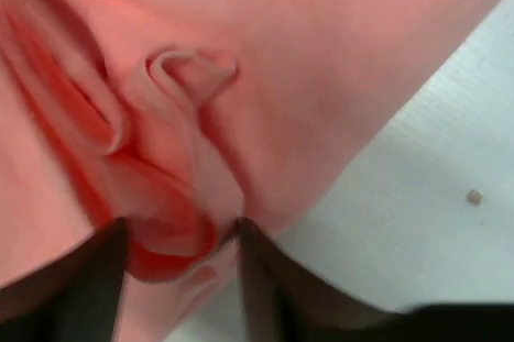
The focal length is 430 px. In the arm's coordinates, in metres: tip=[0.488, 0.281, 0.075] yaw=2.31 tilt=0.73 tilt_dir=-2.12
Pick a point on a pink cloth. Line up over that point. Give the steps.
Pink cloth: at (181, 70)
Spot straight below the gripper: (203, 206)
Offset right in the image ≈ -0.012 m
Offset up in the image ≈ 0.054 m
Image right, in the arm's axes = (cos(yaw), sin(yaw)) = (cos(2.31), sin(2.31)) = (-0.674, 0.739)
Image up, in the arm's axes = (-sin(yaw), cos(yaw)) = (-0.739, -0.674)
Move = offset right × image right + offset up × image up = -0.012 × (-0.674, 0.739) + 0.054 × (-0.739, -0.674) = (-0.032, -0.045) m
Goal = tip + move = (0.488, 0.281) + (-0.032, -0.045) = (0.456, 0.236) m
Length of the move = √((-0.032)² + (-0.045)²) = 0.055 m
Lined up to begin with (within 0.02 m)? 0.055 ≥ 0.02, so no
